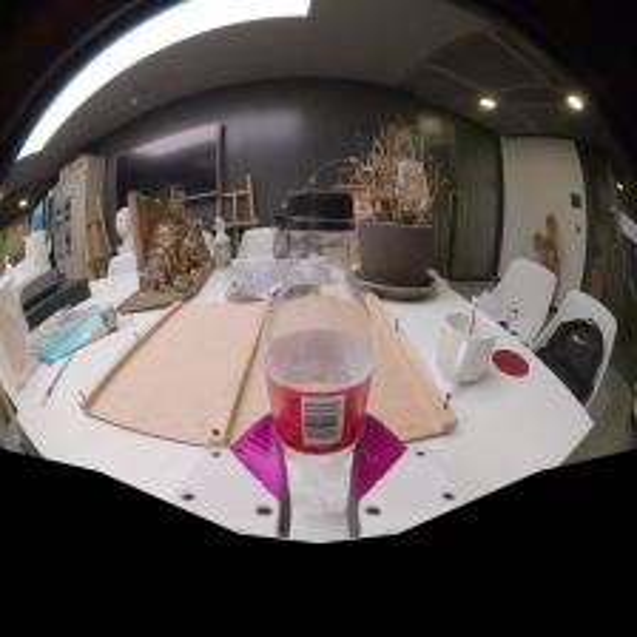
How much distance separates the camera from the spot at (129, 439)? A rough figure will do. about 219 mm
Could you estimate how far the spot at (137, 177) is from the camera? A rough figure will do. about 1926 mm
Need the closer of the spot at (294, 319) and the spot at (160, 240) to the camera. the spot at (294, 319)
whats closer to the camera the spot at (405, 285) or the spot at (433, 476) the spot at (433, 476)
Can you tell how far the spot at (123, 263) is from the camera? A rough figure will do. about 1451 mm
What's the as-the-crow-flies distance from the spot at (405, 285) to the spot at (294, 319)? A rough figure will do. about 619 mm
